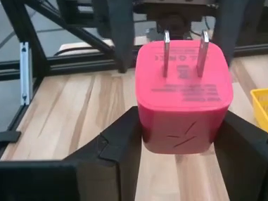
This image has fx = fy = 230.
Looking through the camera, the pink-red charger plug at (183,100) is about 3.0in away.
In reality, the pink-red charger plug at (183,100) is 1.3in wide.
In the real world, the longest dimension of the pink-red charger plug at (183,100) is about 2.0in.
